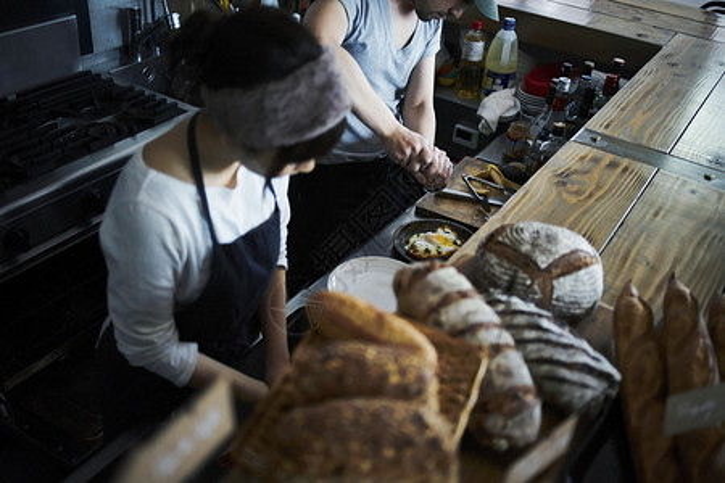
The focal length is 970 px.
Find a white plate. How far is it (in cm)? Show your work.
Position in the image: (368, 280)
Edges: (331, 274), (392, 284)
Apparent size = sqrt((392 - 331)**2 + (284 - 274)**2) = 62 px
True size ~ 12.6 cm
Distance from the camera = focal length * true size / apparent size = 970 * 12.6 / 62 = 197.1 cm
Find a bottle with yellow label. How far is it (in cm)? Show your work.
Position in the image: (501, 60)
Edges: (495, 90), (511, 18)
Apparent size = sqrt((511 - 495)**2 + (90 - 18)**2) = 74 px
True size ~ 25.4 cm
Distance from the camera = focal length * true size / apparent size = 970 * 25.4 / 74 = 332.9 cm
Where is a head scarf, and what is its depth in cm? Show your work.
Position in the image: (282, 107)
Edges: (215, 123), (345, 90)
Apparent size = sqrt((345 - 215)**2 + (123 - 90)**2) = 134 px
True size ~ 21.8 cm
Distance from the camera = focal length * true size / apparent size = 970 * 21.8 / 134 = 157.8 cm
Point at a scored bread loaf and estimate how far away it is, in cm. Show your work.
Position in the image: (484, 329)
Edges: (421, 263), (530, 441)
Apparent size = sqrt((530 - 421)**2 + (441 - 263)**2) = 209 px
True size ~ 28.5 cm
Distance from the camera = focal length * true size / apparent size = 970 * 28.5 / 209 = 132.3 cm
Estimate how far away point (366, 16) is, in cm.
253.7
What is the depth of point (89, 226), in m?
2.66
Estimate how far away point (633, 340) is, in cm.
144.4
